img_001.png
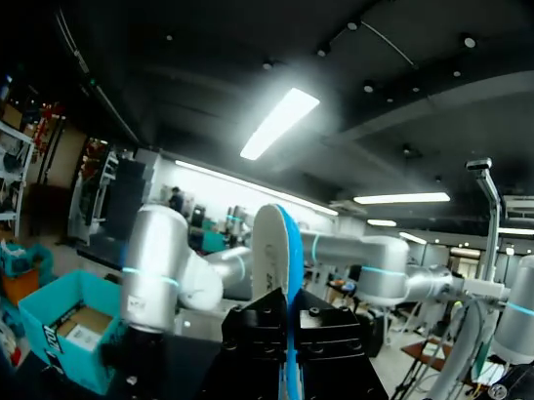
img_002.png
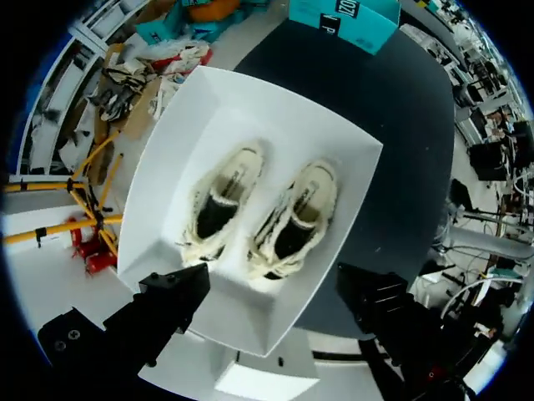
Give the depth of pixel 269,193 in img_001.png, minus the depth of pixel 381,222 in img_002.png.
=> 5.69m
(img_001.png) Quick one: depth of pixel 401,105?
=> 1.78m
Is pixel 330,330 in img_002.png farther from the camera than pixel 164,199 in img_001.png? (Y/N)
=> N
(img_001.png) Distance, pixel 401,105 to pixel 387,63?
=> 0.52m
